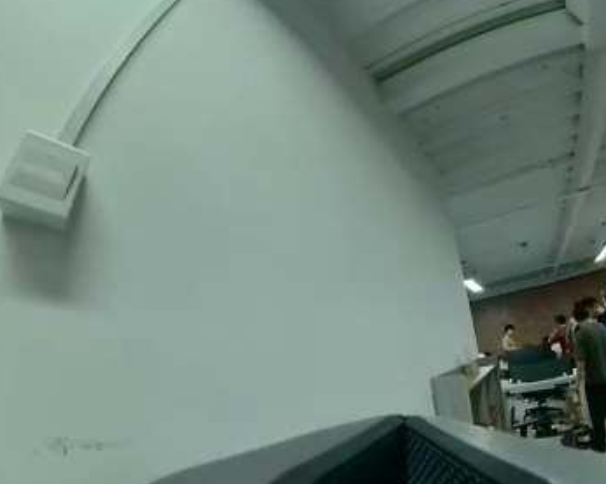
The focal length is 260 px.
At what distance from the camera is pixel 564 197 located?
1.754m

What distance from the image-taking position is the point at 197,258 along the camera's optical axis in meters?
0.396

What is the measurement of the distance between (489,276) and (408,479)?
4.798m

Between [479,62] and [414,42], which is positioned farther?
[414,42]

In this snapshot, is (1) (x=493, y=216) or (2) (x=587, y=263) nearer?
(1) (x=493, y=216)

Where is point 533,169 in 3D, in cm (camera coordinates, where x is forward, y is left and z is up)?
(165.8, -184.9, 71.4)

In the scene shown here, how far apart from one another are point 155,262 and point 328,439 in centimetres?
34.1

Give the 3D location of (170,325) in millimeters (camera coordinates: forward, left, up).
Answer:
(336, 173, -99)

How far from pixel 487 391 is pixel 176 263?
1.285m

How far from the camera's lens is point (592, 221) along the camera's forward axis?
2049 millimetres

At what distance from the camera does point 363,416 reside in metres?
0.497

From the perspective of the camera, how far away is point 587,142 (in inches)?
44.25

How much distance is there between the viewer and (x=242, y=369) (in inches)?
14.81

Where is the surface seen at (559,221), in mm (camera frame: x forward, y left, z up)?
(2234, -3027, 386)

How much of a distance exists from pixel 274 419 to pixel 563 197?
300.3cm

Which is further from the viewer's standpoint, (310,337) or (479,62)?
(479,62)

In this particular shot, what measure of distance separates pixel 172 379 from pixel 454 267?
1.614 m

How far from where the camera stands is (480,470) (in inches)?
1.59

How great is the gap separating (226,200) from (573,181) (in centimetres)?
275.4

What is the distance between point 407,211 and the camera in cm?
109.4

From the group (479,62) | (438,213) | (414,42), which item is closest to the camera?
(479,62)

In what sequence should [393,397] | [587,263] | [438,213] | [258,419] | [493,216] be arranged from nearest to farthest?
1. [258,419]
2. [393,397]
3. [438,213]
4. [493,216]
5. [587,263]

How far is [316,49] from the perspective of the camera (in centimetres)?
90.2
